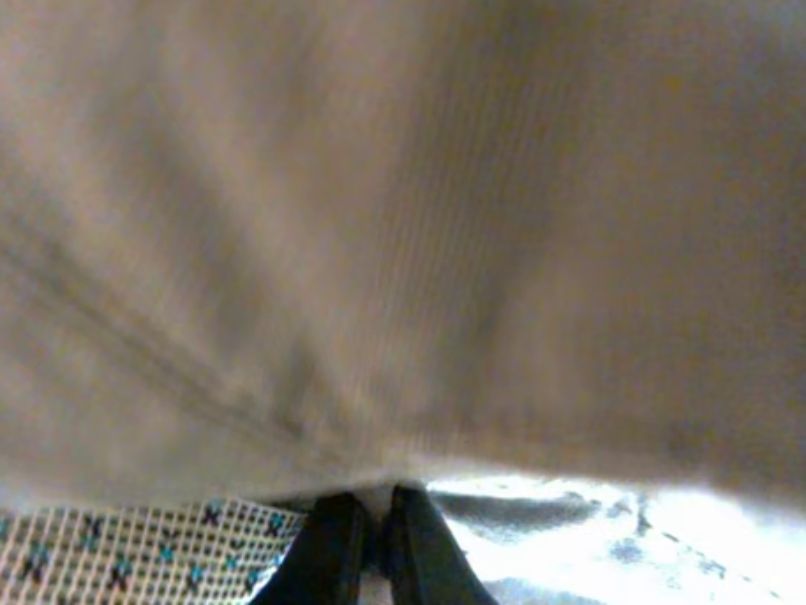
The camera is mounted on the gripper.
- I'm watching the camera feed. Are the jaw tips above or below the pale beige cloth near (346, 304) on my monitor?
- below
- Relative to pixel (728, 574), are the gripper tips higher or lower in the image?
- higher
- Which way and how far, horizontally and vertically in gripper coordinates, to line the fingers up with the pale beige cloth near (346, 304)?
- left by 5 millimetres / up by 22 millimetres
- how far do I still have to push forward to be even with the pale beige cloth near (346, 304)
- 25 millimetres
